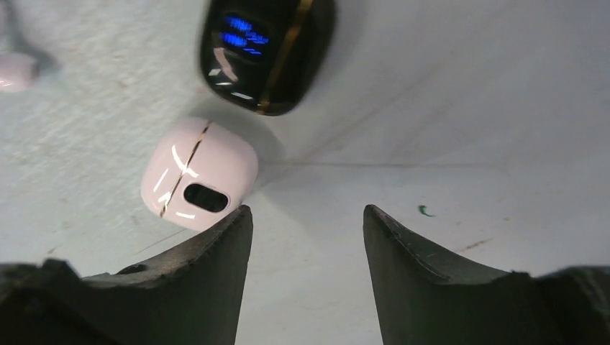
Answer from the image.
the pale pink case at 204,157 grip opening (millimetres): 42
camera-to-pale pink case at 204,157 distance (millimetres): 129
